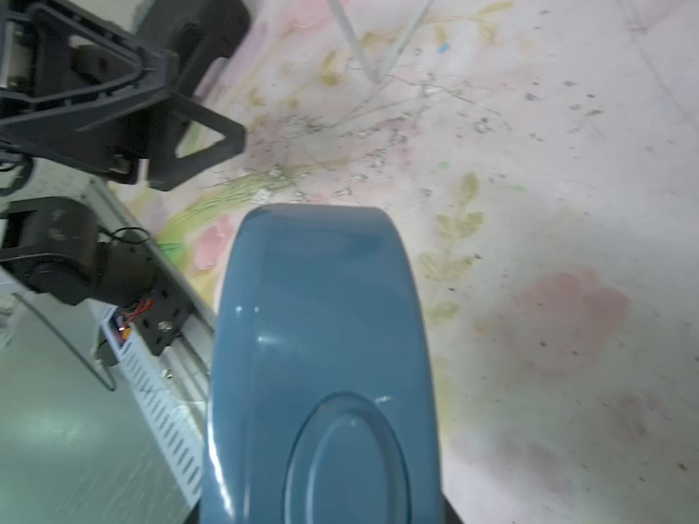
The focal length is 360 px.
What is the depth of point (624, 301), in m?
0.214
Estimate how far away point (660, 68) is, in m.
0.239
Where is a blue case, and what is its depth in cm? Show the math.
Pixel: (323, 502)
Opposite edges: (209, 403), (434, 403)
Span in pixels = 434 - 209 = 225 px
True span ≈ 4.0 cm
Distance = focal length * true span / span in pixels = 360 * 4.0 / 225 = 6.4 cm
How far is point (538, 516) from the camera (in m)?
0.206
